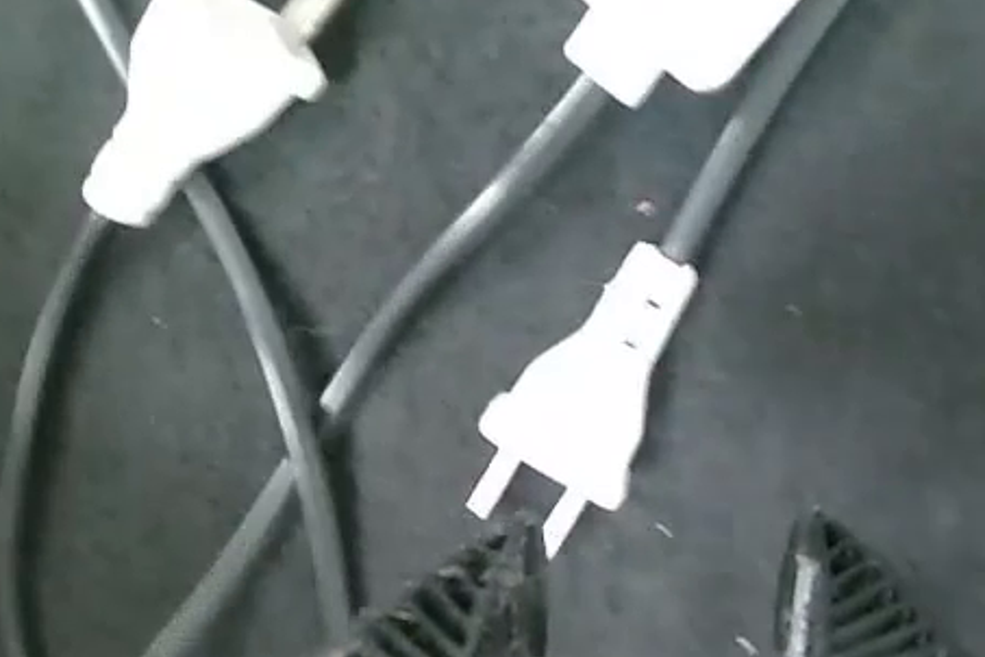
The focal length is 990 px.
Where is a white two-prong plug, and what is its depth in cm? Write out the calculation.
Location: (572, 416)
Endpoints: (523, 375), (645, 415)
Span in the image = √((645 - 523)² + (415 - 375)²) = 128 px
Actual span ≈ 2.1 cm
Depth = focal length × actual span / span in the image = 990 × 2.1 / 128 = 16.2 cm
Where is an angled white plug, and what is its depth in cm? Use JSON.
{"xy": [220, 62], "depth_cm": 14.0}
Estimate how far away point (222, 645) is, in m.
0.189
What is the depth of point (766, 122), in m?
0.147
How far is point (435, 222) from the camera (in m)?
0.158
